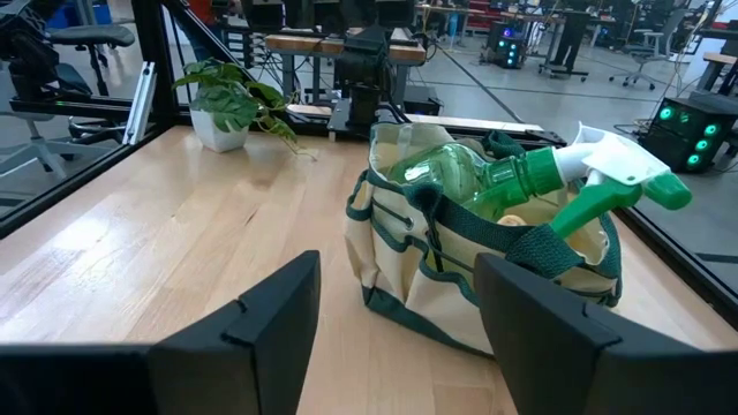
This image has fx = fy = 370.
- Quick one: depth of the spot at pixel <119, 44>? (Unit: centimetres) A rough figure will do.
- Roughly 214 centimetres.
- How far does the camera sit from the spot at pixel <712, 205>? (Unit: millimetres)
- It's about 2459 millimetres away.
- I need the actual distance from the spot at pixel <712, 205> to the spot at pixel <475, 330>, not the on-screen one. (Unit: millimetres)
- approx 3115 millimetres
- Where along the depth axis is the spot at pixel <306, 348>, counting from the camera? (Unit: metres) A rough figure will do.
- Roughly 0.09 metres from the viewpoint.
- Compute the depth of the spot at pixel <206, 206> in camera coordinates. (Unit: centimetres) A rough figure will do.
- Close to 45 centimetres.
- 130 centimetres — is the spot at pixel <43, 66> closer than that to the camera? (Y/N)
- Y
